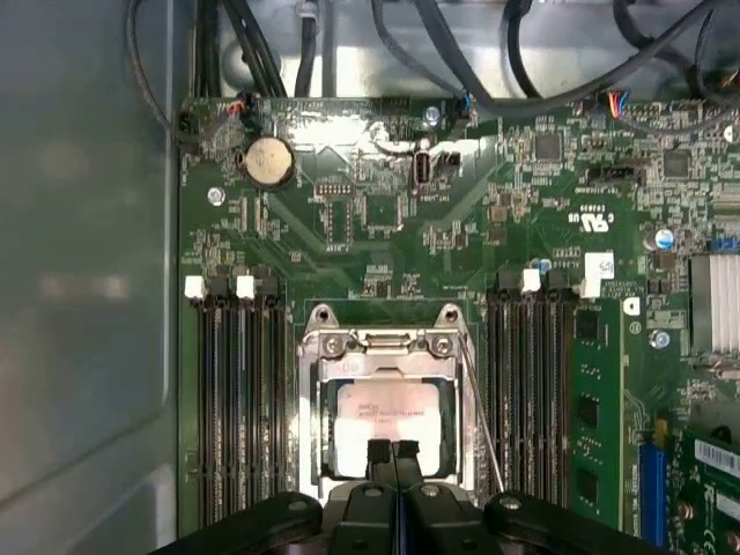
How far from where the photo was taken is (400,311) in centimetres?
20.0

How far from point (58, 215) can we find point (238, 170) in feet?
0.27

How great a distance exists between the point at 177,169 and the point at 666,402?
23.9 cm

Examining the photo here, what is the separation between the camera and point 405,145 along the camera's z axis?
0.20 metres

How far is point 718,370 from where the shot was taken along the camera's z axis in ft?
0.66

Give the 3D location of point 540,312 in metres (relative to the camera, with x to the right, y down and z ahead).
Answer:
(0.074, 0.013, 0.197)

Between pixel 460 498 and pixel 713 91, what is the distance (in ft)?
0.68

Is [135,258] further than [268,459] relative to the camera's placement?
No

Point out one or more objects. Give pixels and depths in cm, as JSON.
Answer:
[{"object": "cpu cover", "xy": [313, 429], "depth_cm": 19.5}]

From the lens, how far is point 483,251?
0.20 m

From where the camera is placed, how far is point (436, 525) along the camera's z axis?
3.77 inches

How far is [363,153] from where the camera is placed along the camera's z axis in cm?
20.2

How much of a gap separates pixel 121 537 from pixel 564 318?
0.19 metres

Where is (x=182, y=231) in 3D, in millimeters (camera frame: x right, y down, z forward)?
(-81, -22, 200)

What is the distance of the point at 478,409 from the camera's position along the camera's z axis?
198 millimetres

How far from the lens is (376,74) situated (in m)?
0.22

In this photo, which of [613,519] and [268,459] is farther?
[268,459]

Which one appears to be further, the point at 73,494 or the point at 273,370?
the point at 273,370
